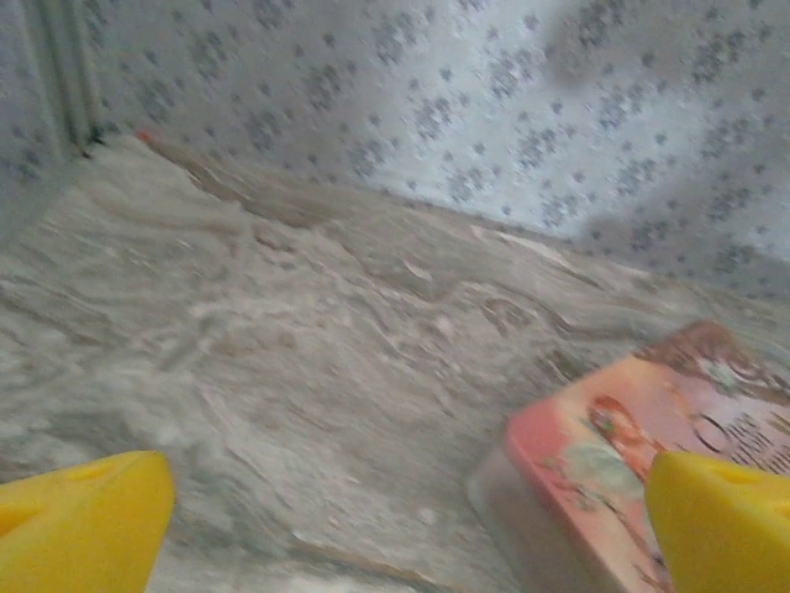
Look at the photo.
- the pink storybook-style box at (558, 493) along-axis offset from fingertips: 11.8cm.
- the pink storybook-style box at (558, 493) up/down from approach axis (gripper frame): 13.3cm down.
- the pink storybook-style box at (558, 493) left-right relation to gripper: Right.
